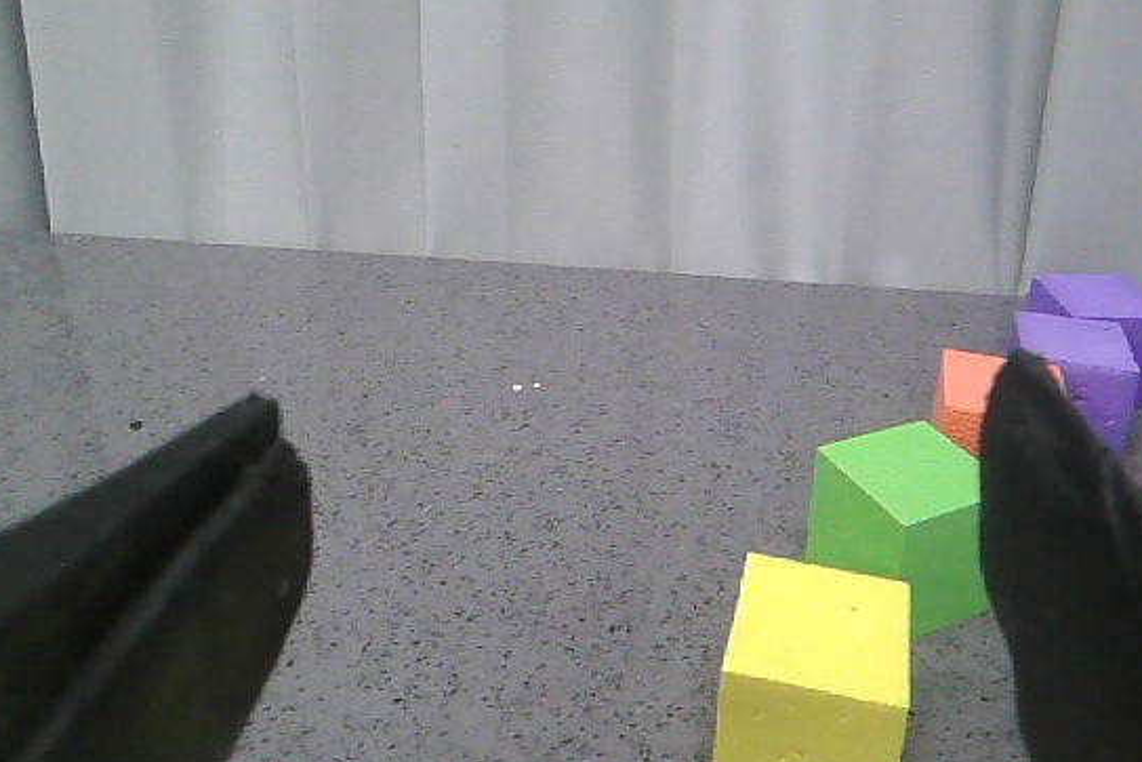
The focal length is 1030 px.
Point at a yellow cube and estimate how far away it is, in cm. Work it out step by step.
Pixel: (814, 693)
Edge pixels: (721, 676), (909, 705)
Apparent size = sqrt((909 - 721)^2 + (705 - 676)^2) = 190 px
Actual size: about 5.9 cm
Distance = focal length * actual size / apparent size = 1030 * 5.9 / 190 = 32.0 cm
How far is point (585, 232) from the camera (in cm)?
77.5
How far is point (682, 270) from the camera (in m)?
0.78
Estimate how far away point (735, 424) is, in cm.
58.4
